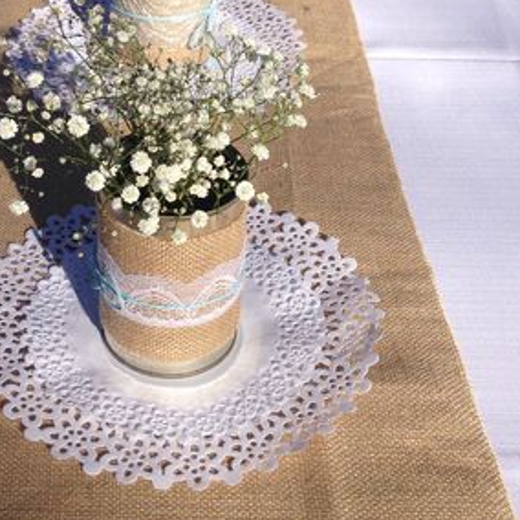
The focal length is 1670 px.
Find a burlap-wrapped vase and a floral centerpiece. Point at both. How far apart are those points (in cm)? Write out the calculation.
Burlap-wrapped vase: pixel (171, 290), depth ≈ 93.7 cm
Floral centerpiece: pixel (143, 167), depth ≈ 88.6 cm
Offset across the image ≈ 7.0 cm
Depth offset = 93.7 − 88.6 = 5.1 cm
Total distance = √(offset across the image² + depth offset²) = √(7.0² + 5.1²) = 8.7 cm
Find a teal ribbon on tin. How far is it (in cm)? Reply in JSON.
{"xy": [156, 306], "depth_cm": 95.0}
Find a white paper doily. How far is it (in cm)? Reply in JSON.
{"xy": [196, 412], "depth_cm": 96.5}
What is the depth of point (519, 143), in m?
1.207
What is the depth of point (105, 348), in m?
1.010
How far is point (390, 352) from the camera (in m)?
1.024
